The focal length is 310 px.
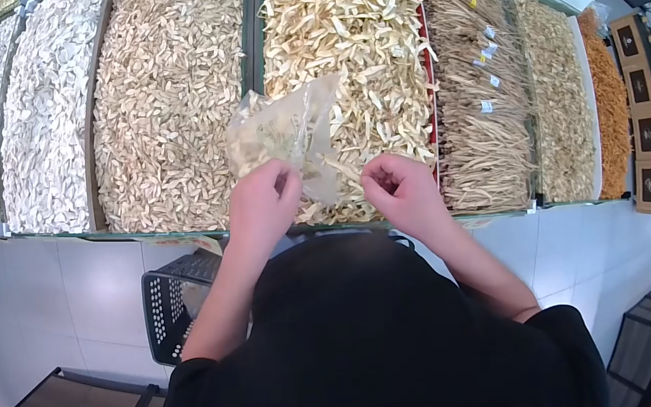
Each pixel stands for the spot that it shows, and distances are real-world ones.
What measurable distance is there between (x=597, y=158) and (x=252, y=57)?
121.5 cm

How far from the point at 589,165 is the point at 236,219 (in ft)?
3.79

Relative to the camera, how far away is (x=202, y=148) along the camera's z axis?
590 millimetres

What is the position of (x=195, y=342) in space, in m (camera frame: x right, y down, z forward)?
(-0.181, 0.199, 0.383)

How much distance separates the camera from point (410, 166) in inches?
14.11

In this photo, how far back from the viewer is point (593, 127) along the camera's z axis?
808 millimetres

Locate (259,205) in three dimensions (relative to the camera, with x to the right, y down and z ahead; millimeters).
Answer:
(-78, 2, 364)

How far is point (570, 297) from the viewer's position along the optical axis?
1914 mm

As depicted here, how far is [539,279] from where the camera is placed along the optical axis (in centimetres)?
184.6

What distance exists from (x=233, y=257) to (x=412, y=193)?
0.23 metres

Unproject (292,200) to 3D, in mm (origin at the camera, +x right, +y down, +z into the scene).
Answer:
(-41, -4, 385)

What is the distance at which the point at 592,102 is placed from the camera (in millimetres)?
785

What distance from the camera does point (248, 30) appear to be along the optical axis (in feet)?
2.17

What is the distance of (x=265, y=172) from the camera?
1.231 feet

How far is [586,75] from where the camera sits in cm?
76.5

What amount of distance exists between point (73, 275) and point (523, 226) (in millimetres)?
2706
